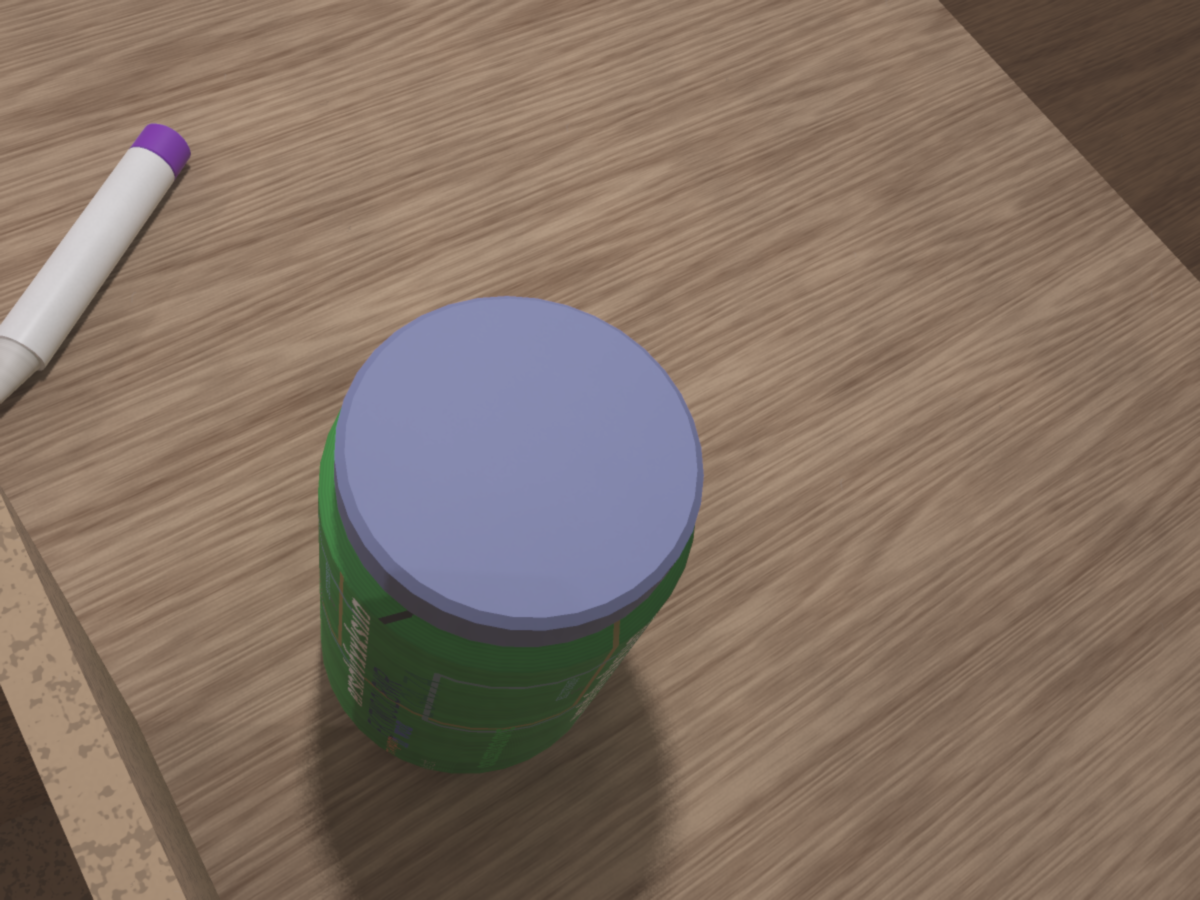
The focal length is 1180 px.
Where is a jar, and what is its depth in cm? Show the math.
Pixel: (498, 527)
Opposite edges: (337, 417), (636, 640)
Span in the image = sqrt((636 - 337)**2 + (640 - 417)**2) = 373 px
Real span ~ 7.9 cm
Depth = focal length * real span / span in the image = 1180 * 7.9 / 373 = 25.0 cm
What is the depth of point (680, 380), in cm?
41.8
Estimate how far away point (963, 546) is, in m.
0.41
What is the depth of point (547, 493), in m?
0.24
